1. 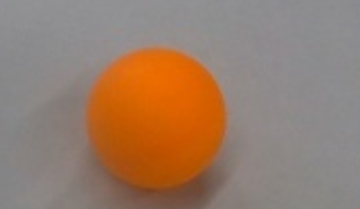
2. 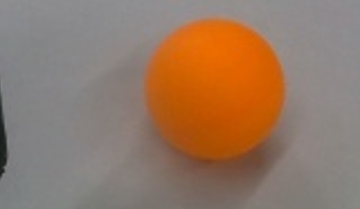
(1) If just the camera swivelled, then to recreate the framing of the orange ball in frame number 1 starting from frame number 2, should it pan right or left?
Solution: Right.
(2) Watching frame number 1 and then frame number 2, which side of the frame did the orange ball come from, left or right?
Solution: Left.
